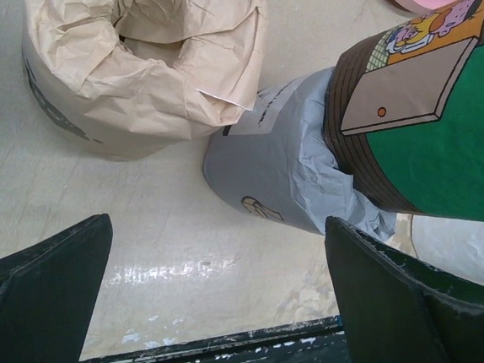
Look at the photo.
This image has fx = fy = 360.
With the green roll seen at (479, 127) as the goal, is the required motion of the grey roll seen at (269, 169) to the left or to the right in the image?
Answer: right
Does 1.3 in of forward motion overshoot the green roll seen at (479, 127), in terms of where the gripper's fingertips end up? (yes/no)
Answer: Yes.
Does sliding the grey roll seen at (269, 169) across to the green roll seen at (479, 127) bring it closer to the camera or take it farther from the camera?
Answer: closer
